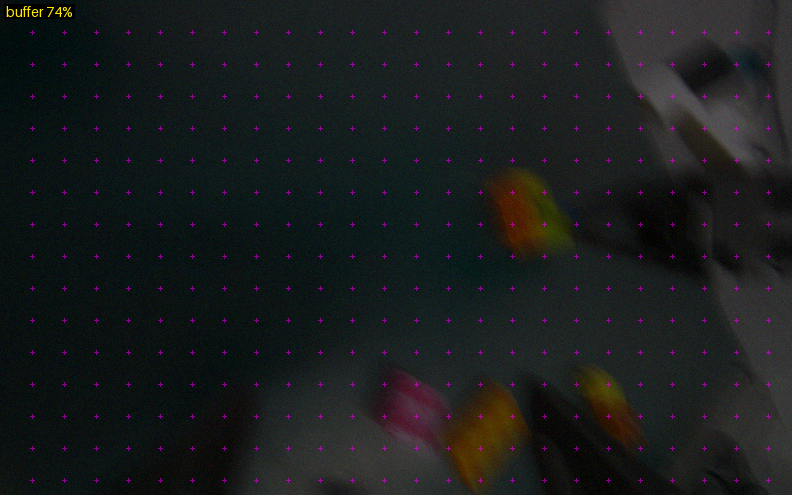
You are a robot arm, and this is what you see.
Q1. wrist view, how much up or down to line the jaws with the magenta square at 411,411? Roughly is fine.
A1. 3 inches down

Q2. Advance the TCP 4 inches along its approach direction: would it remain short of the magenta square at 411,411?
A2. no

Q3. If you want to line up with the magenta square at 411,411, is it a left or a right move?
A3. right

